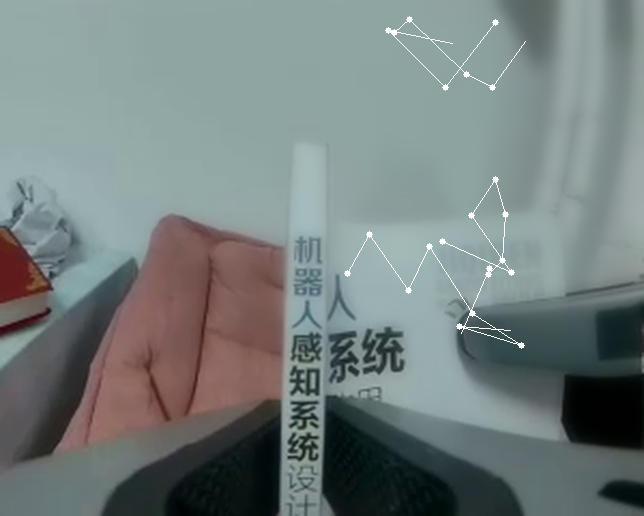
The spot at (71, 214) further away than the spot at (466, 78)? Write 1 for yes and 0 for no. 0
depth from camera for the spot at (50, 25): 501 millimetres.
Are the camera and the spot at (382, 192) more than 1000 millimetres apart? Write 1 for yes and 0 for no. 0
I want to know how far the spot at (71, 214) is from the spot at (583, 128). 1102 millimetres.
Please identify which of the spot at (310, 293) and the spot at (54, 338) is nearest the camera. The spot at (310, 293).
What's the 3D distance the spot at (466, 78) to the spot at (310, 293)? 955 millimetres.
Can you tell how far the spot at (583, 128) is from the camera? 491 millimetres.
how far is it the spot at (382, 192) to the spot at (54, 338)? 752 millimetres.
